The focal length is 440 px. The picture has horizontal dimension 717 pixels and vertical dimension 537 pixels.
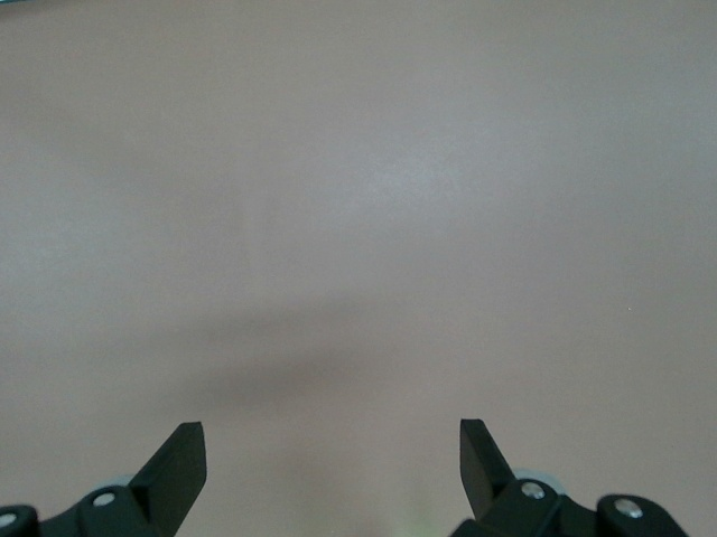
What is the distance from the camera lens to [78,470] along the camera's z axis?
0.689 m

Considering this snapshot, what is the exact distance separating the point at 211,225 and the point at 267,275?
11.3 centimetres

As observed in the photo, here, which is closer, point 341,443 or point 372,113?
point 372,113

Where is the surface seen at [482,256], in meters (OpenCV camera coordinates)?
(0.184, -0.021, 0.659)

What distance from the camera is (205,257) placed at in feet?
2.164

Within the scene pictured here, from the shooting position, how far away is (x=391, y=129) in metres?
0.639

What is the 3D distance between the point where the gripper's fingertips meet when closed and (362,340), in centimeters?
51.1

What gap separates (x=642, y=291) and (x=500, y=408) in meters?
0.285

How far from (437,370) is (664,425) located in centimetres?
37.8

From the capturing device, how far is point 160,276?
2.172ft

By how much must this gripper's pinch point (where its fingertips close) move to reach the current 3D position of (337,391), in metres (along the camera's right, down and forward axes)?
(-0.026, 0.130, 0.517)

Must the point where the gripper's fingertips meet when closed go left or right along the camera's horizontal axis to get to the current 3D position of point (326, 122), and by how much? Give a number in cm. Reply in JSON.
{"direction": "left", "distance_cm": 4.0}

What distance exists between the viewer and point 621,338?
2.204 ft

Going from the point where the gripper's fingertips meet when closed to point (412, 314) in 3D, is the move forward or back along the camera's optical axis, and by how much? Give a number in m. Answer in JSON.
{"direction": "forward", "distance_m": 0.504}

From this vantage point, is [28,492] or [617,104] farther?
[28,492]

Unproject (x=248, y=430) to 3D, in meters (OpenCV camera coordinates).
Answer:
(-0.180, 0.254, 0.686)

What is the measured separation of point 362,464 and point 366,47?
64.0cm

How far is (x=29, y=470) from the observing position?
0.689 meters

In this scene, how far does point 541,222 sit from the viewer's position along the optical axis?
65.3 cm

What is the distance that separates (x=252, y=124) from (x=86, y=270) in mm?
339

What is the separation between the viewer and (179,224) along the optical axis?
2.148ft

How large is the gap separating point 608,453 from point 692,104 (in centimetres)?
55.2

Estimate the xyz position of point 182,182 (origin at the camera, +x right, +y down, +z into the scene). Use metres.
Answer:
(-0.269, -0.131, 0.648)

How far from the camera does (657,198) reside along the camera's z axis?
2.131 feet

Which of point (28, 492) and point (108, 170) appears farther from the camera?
point (28, 492)
